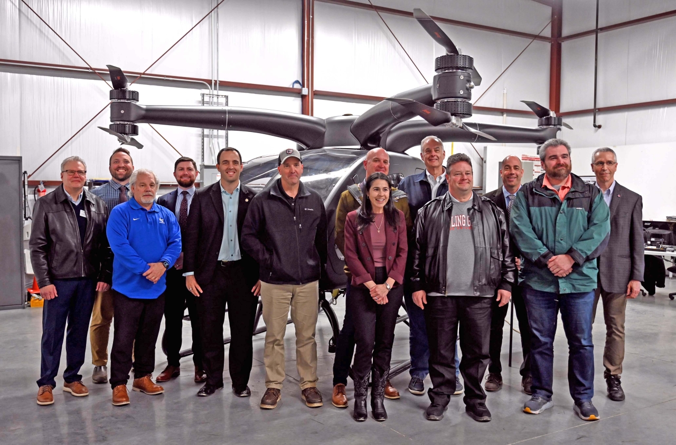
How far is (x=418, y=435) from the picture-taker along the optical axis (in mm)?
3463

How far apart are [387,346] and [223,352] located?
1.29 metres

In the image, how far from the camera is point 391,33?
13.3 metres

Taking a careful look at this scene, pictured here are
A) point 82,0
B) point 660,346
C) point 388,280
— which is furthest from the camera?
point 82,0

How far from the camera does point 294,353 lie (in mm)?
5441

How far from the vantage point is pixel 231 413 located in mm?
3811

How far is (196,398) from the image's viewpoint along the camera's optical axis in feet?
13.4

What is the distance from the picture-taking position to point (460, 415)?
3.78m

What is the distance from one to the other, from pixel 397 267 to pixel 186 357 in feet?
8.53

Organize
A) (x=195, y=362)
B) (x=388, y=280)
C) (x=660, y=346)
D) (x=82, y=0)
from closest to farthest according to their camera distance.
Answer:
(x=388, y=280) → (x=195, y=362) → (x=660, y=346) → (x=82, y=0)

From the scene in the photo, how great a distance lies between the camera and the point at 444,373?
12.2 ft

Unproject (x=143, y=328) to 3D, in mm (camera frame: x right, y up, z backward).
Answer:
(-1428, -775, -4059)

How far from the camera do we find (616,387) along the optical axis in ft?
13.7

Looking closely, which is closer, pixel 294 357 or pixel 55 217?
pixel 55 217

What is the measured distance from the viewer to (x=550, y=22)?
15.6m

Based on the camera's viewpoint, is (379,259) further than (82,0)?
No

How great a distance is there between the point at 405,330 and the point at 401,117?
254 cm

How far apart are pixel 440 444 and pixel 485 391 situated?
1003 millimetres

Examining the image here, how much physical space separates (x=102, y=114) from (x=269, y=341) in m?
8.07

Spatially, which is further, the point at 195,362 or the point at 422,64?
the point at 422,64

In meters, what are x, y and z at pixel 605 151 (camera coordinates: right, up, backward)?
(2.01, 0.53, -4.15)

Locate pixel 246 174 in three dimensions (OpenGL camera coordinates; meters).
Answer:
(-1.00, 0.52, -6.06)

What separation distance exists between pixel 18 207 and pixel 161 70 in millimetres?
4417
